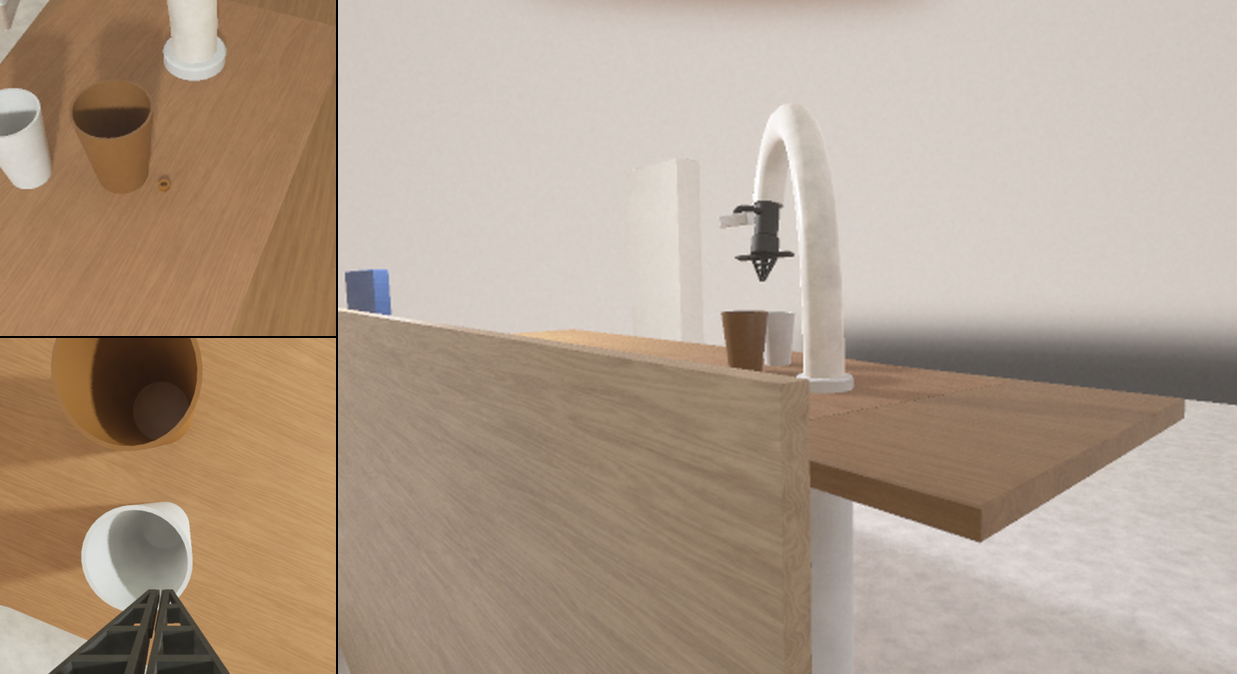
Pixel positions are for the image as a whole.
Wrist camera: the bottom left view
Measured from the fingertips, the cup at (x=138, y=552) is 143 mm away.
